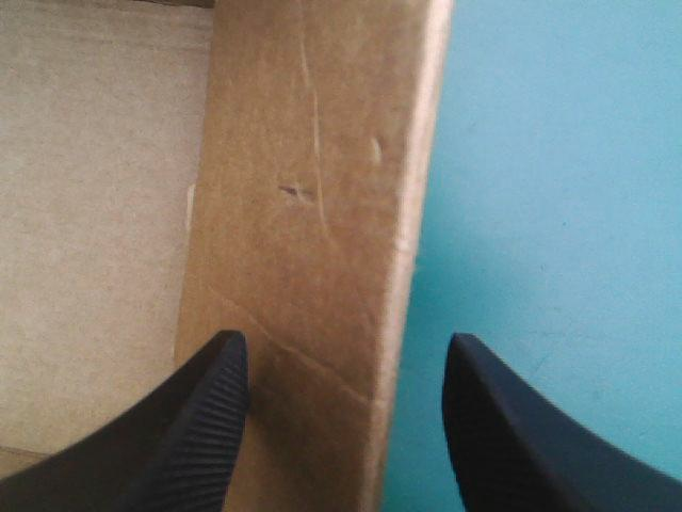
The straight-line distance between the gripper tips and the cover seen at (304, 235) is 3.4cm.
